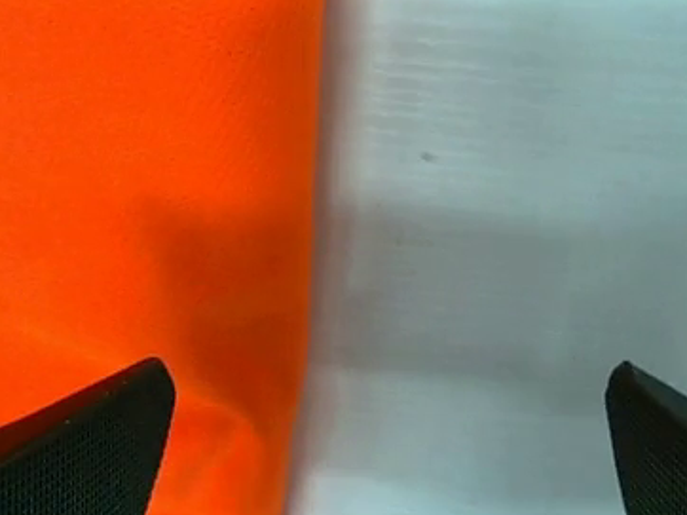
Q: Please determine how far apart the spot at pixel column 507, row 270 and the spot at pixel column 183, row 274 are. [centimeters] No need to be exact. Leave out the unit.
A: 8
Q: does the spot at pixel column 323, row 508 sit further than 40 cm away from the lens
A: no
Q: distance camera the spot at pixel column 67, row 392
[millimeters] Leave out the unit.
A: 214
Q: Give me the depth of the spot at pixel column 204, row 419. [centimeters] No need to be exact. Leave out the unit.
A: 20
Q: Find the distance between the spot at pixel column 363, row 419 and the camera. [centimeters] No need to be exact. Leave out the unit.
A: 22
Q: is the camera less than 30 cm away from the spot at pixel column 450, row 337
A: yes
